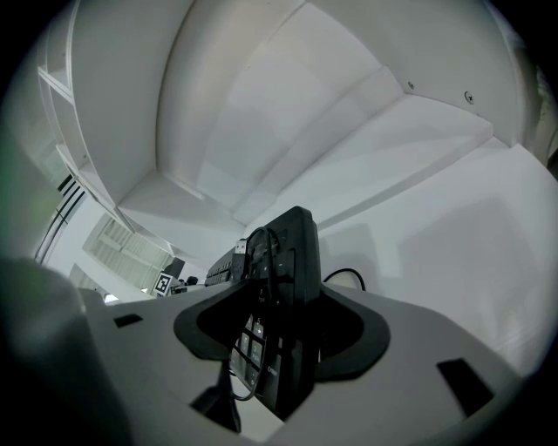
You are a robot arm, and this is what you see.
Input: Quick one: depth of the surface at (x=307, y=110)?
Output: The surface at (x=307, y=110) sits about 23.0 cm away.
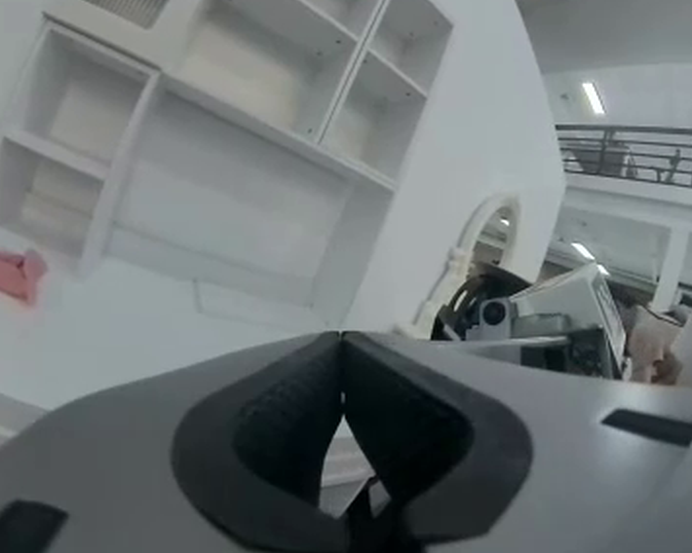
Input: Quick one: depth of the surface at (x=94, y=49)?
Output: The surface at (x=94, y=49) sits about 37.0 cm away.
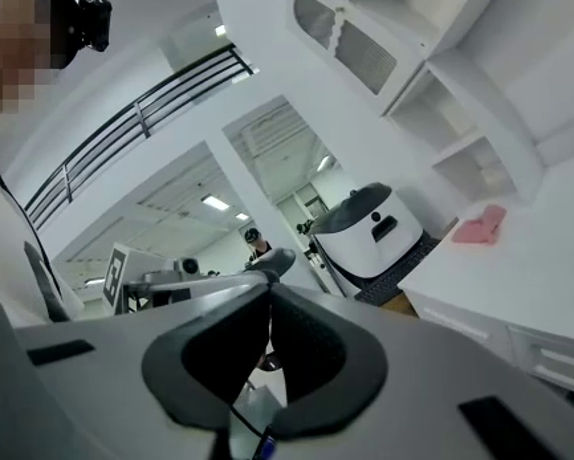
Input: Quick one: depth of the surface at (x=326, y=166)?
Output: The surface at (x=326, y=166) sits about 411.5 cm away.
